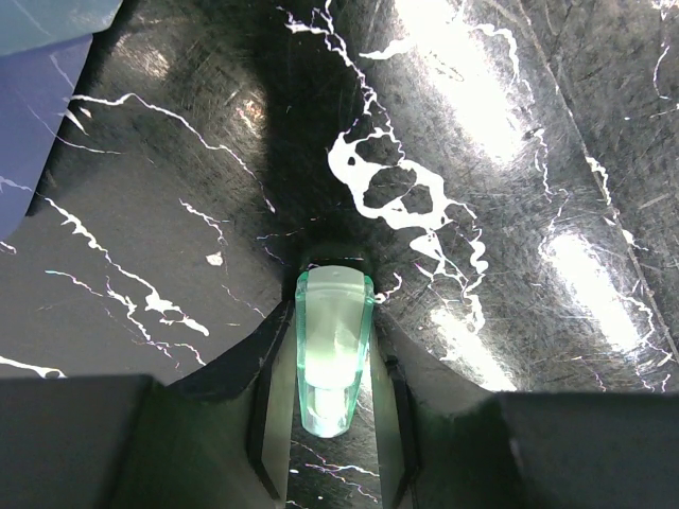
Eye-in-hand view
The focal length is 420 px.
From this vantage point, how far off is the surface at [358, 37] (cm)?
Maybe 10.3 cm.
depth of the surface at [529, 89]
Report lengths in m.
Depth: 0.110 m.
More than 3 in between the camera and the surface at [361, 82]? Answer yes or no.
yes
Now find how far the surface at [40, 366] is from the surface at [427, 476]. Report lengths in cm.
I'd say 17.5 cm.
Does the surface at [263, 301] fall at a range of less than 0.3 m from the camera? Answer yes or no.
yes
